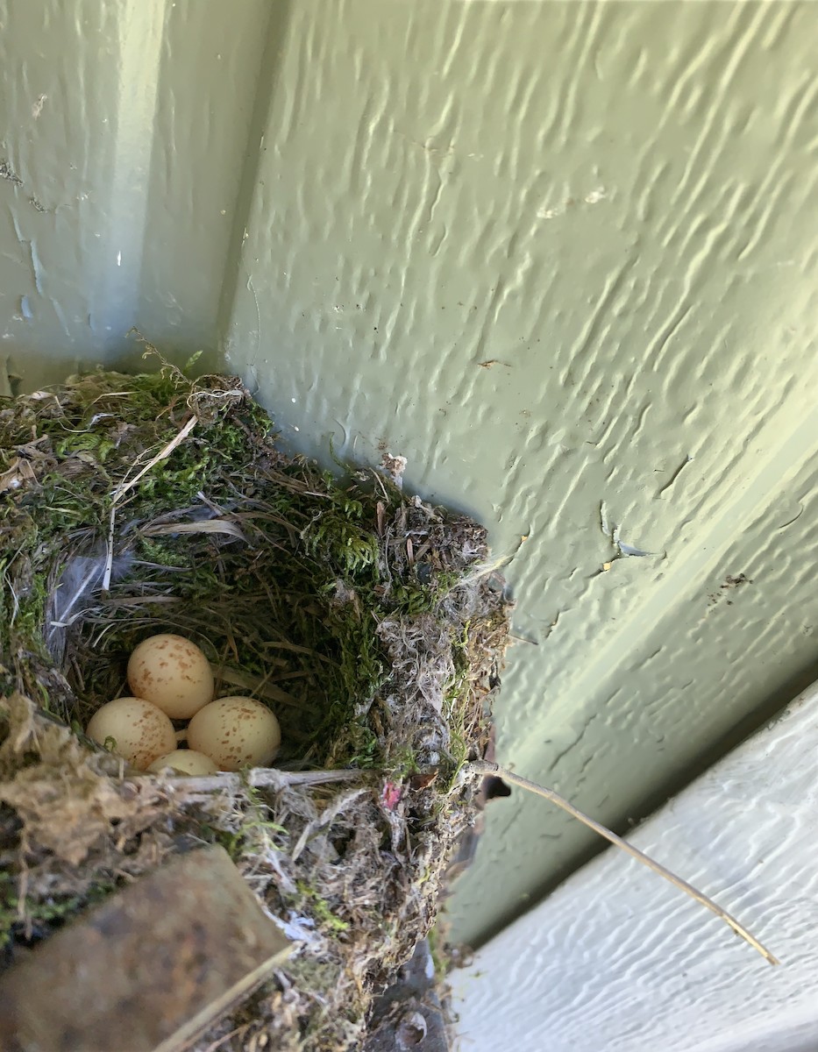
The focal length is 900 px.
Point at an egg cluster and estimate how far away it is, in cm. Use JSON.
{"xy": [183, 699], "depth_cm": 17.9}
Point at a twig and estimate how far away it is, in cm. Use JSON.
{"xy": [624, 847], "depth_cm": 17.2}
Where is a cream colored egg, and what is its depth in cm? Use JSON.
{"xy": [236, 733], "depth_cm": 17.1}
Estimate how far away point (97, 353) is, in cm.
17.0
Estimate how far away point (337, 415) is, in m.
0.165
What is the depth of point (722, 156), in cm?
12.1
